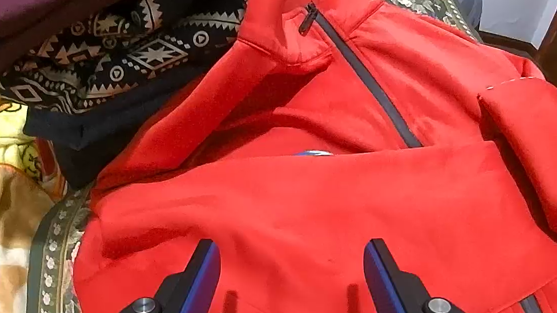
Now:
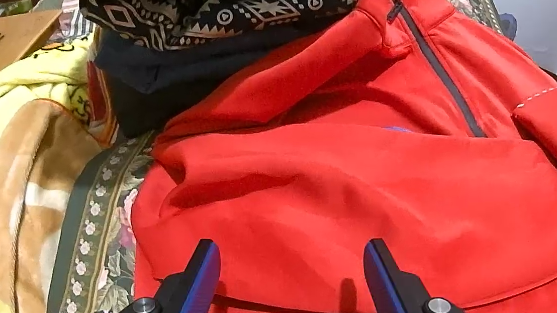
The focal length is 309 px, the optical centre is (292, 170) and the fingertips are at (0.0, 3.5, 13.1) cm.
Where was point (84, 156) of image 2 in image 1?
[39, 213]
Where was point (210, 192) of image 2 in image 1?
[128, 245]
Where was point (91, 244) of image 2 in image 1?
[51, 296]
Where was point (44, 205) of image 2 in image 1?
[10, 264]
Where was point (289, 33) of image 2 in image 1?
[189, 72]
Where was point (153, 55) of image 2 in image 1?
[69, 118]
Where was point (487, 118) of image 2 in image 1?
[422, 122]
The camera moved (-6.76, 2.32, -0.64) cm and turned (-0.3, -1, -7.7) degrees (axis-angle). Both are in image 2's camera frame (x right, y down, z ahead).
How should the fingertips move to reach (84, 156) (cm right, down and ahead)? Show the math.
Same point in image 1: (39, 213)
Lens distortion: too large to triangulate
Depth ~ 27.3 cm
Right of the camera ~ -22.0 cm
Down from the camera ~ -1.4 cm
Offset = (right, down, depth) - fingertips = (-22.0, -1.4, 27.3) - (0.0, 3.5, 13.1) = (-22.0, -4.9, 14.2) cm
Would the fingertips close on that exact spot? no
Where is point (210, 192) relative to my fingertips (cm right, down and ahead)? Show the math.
Same point in image 1: (128, 245)
Lens distortion: too large to triangulate
Depth ~ 20.8 cm
Right of the camera = (x - centre x) * depth / focal length = (210 - 292) * 20.8 / 309 = -5.5 cm
Down from the camera = (y - centre y) * depth / focal length = (192 - 170) * 20.8 / 309 = 1.5 cm
Offset = (right, down, depth) - fingertips = (-5.5, 1.5, 20.8) - (0.0, 3.5, 13.1) = (-5.5, -2.0, 7.7) cm
Would the fingertips close on that exact spot? no
